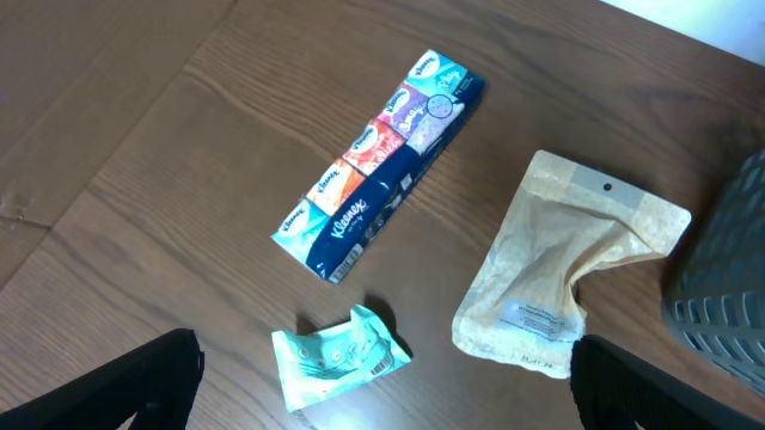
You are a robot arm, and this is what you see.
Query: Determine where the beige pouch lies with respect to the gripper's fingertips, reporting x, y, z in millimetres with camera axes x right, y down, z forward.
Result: 196, -25, 279
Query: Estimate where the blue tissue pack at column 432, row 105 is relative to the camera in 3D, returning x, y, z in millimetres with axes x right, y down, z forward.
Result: 49, -114, 402
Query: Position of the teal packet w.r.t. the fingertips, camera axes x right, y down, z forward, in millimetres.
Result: -52, 107, 283
